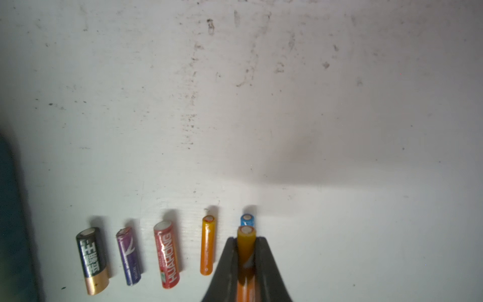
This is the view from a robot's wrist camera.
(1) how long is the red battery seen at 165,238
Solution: 4.8 cm
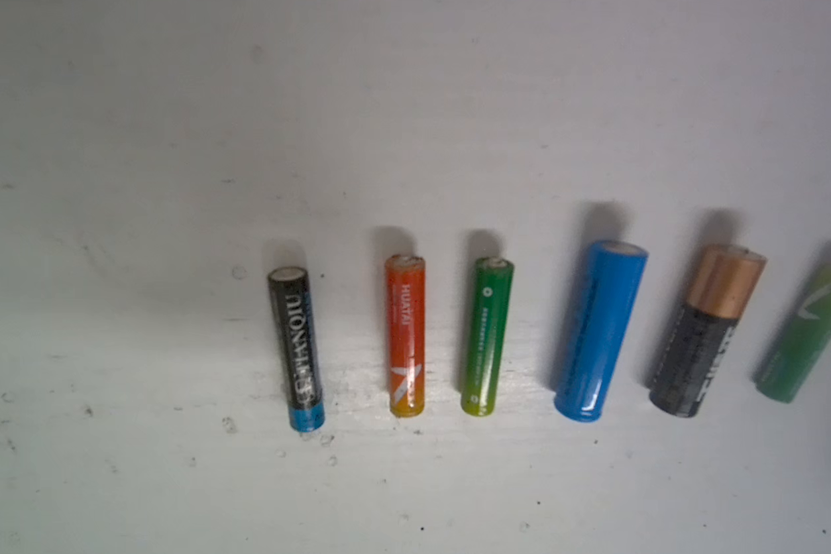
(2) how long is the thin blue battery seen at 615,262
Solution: 4.9 cm
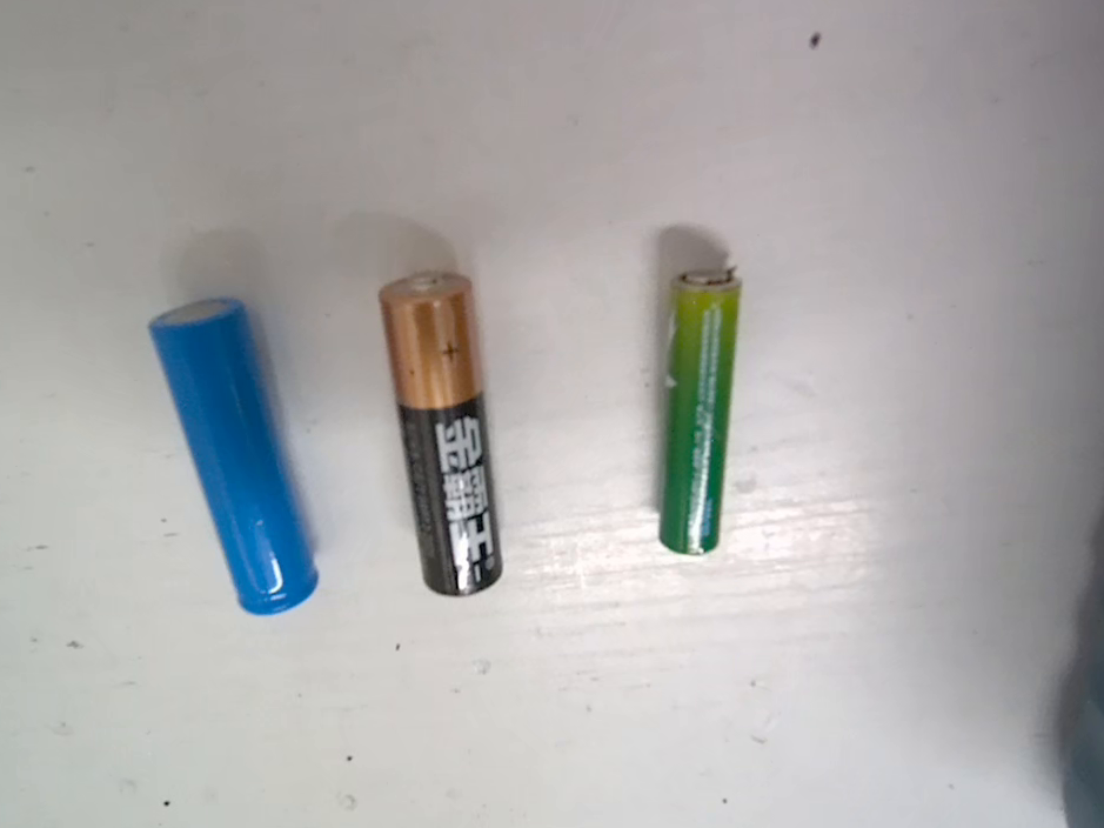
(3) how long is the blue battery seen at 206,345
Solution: 4.8 cm
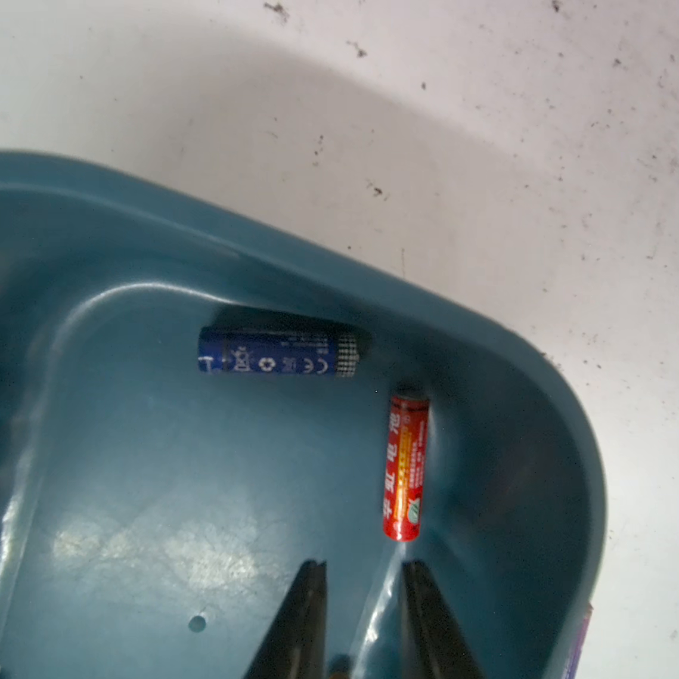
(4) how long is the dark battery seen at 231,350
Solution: 4.9 cm
